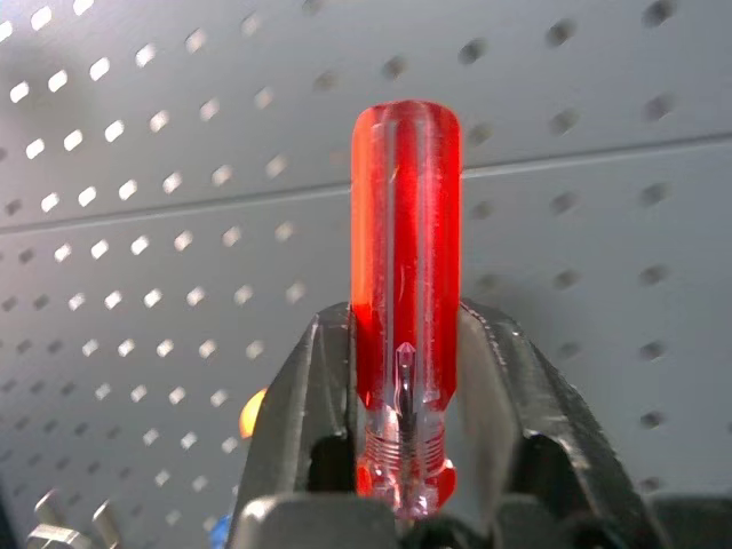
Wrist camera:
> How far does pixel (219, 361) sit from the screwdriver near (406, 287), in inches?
About 4.6 inches apart.
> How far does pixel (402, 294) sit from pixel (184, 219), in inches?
About 4.4 inches apart.
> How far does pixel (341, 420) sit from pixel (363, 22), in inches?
About 4.7 inches apart.
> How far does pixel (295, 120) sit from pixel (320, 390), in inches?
About 4.1 inches apart.
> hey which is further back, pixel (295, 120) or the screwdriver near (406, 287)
That's pixel (295, 120).
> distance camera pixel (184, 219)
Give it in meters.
That's 0.171 meters.
